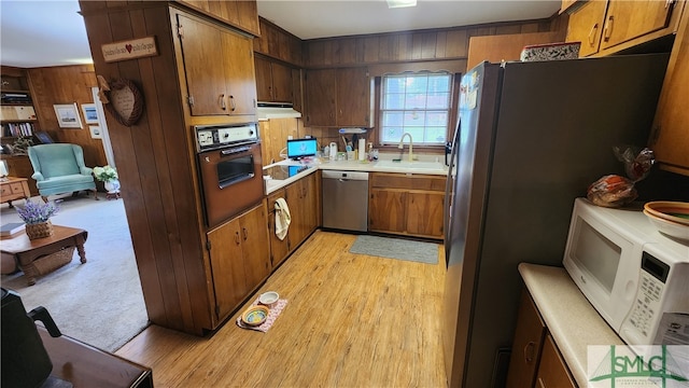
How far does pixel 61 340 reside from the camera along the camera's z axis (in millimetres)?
891

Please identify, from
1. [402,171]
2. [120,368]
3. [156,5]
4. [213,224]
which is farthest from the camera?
[402,171]

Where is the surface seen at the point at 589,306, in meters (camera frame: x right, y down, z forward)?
(0.88, 0.40, 1.04)

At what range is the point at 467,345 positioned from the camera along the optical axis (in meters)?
1.47

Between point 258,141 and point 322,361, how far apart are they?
165cm

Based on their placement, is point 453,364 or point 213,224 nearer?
point 453,364

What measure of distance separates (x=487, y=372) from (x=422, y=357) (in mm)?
460

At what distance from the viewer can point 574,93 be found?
113 centimetres

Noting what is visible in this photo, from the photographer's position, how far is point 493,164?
123 centimetres

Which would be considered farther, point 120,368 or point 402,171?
point 402,171

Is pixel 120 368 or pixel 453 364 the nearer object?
pixel 120 368

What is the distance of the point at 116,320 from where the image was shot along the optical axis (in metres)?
2.22

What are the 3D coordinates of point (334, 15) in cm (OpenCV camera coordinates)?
(-10, -175, 286)

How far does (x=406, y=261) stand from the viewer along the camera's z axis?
304 cm

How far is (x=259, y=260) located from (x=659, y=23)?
2621mm

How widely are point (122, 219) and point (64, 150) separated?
2359mm

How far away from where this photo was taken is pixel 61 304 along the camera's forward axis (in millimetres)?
2428

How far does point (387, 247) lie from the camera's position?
3348 millimetres

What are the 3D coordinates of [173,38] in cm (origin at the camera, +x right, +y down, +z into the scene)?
(-90, -82, 153)

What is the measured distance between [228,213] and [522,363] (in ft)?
6.08

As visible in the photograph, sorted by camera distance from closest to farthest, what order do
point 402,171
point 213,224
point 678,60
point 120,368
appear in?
1. point 120,368
2. point 678,60
3. point 213,224
4. point 402,171

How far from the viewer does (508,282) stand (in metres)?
1.36

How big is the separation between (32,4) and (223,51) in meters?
2.10
